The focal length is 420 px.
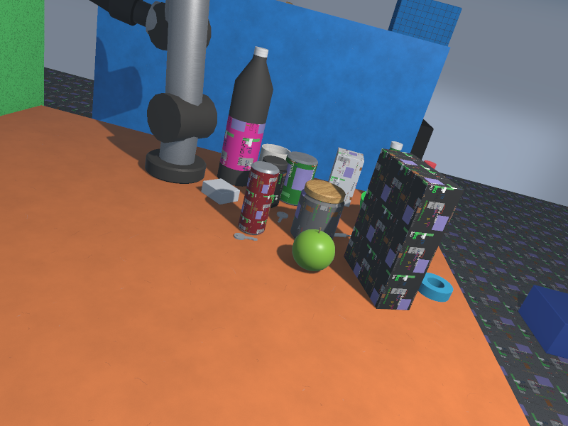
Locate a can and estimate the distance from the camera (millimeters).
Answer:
(297, 176), 948 millimeters

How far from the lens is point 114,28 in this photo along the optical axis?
1.403 meters

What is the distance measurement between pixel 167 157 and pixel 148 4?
1.276 ft

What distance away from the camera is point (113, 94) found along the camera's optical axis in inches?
58.77

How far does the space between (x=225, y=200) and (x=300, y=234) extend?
0.781 feet

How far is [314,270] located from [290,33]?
93.0 centimetres

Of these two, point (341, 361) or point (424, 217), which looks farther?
point (424, 217)

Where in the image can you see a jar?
(319,208)

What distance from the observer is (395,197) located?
669 mm

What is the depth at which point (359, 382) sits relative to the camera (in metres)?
0.530

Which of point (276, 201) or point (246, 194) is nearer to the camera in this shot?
point (246, 194)

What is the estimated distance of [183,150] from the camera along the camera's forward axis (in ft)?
3.054

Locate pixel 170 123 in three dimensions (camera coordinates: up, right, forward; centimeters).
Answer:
(18.6, -23.7, 88.2)

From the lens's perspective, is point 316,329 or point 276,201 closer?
point 316,329

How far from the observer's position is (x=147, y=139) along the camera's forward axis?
3.767 ft

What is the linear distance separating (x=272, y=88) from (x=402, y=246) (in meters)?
0.494

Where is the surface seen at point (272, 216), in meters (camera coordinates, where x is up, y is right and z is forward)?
(-0.007, -0.025, 0.904)

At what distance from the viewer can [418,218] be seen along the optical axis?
617 millimetres

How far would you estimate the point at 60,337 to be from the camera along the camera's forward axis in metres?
0.480
